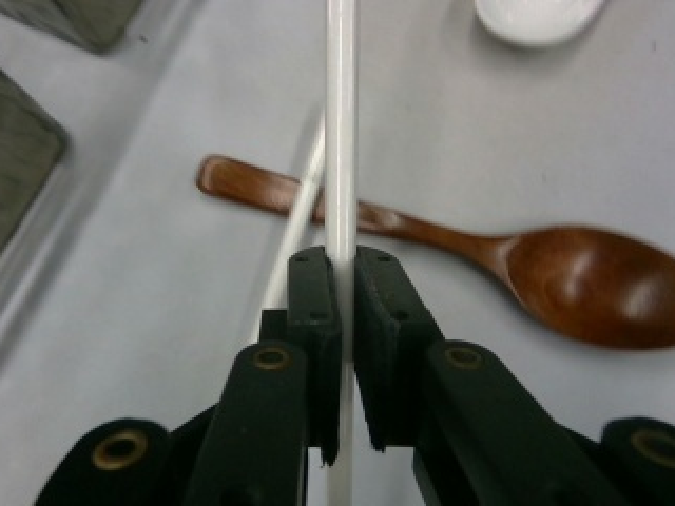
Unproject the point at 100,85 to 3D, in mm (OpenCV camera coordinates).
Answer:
(-100, -71, 185)

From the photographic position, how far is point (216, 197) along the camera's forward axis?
17.4cm

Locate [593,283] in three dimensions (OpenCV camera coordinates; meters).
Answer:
(0.086, 0.010, 0.162)

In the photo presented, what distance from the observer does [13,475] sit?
152 millimetres

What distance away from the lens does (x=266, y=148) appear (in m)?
0.182

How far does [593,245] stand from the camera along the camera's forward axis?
16.6cm

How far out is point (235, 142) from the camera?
18.2cm

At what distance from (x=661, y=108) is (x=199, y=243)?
191mm

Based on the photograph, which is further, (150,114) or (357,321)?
(150,114)

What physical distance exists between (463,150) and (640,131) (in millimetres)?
70

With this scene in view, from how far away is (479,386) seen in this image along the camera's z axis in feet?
0.212

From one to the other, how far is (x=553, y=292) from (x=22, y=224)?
0.651ft

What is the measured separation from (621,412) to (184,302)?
0.161 meters

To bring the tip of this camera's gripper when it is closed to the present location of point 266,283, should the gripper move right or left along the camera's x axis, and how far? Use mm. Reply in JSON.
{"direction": "left", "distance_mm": 27}

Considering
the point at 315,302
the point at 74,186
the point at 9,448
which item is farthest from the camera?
the point at 74,186

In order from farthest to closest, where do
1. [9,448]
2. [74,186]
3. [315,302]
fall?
1. [74,186]
2. [9,448]
3. [315,302]

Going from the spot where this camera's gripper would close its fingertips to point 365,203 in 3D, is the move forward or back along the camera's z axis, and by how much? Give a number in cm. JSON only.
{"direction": "forward", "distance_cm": 5.9}

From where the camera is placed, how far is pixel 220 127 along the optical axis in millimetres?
183

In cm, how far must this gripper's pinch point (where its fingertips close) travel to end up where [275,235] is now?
6.8

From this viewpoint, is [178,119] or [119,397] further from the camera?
[178,119]

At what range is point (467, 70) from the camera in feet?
0.631

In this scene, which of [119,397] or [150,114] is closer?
[119,397]

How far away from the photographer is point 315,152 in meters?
0.181

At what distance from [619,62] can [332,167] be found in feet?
0.548

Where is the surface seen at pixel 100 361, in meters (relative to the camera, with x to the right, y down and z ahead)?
(-0.088, 0.040, 0.162)

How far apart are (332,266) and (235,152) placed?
0.336 ft

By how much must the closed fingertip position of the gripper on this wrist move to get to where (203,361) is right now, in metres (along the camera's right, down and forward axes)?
(-0.050, 0.032, 0.050)
